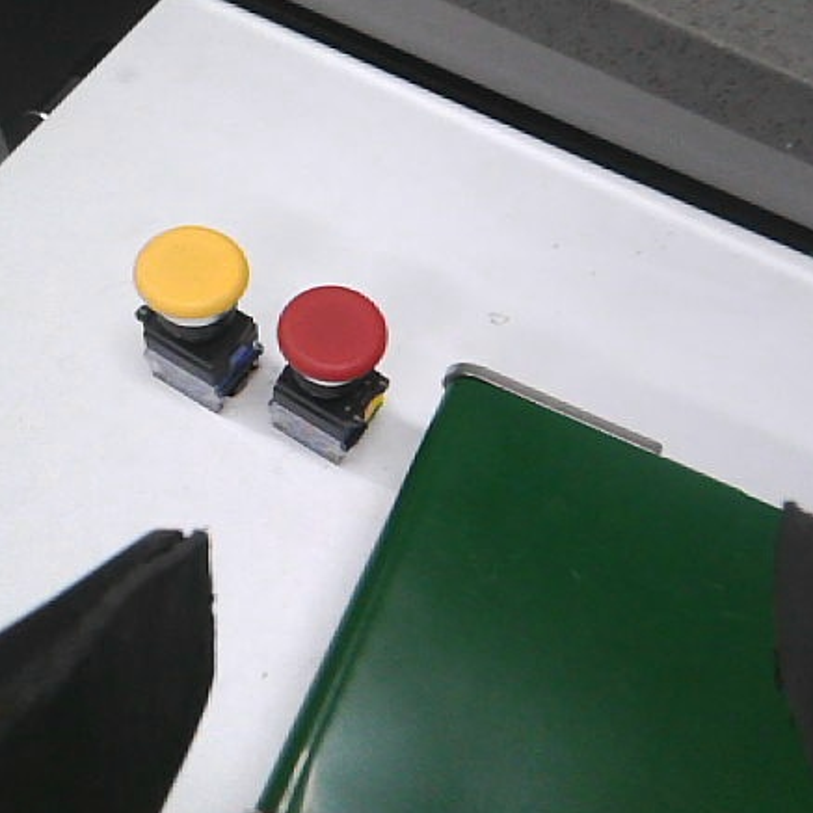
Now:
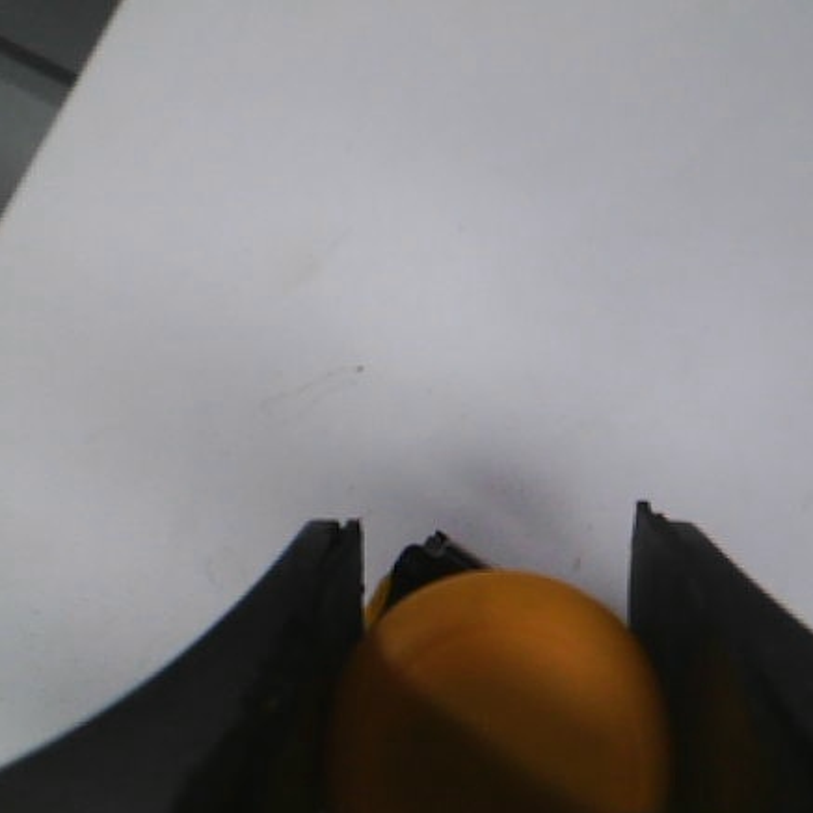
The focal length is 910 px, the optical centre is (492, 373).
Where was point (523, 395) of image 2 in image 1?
[251, 291]
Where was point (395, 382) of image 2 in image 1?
hidden
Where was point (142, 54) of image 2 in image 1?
[54, 128]
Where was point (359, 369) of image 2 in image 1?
hidden
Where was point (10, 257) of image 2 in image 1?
out of view
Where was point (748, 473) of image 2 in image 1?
hidden
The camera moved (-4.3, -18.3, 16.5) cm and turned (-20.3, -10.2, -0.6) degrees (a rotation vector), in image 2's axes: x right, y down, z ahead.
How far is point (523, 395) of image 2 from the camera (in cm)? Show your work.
In image 1: (251, 291)
Lens distortion: small
Corrected for the turn = (251, 291) rotated by (20.3, 10.2, 0.6) degrees = (407, -54)
Parallax in y = -54 - 395 = -449 px
Pixels from centre = -54 - 373 = -427 px
Depth = (focal length * move down - pixels from centre * move ahead) / parallax = (910 * (-18.3) - (-427) * 16.5) / (-449) = (-16653 - (-7045.5)) / (-449) = -9607.5 / (-449) = 21.4 cm
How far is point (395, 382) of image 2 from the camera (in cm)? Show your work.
In image 1: hidden, so can't triangulate
Depth by eye ≈ 21.4 cm
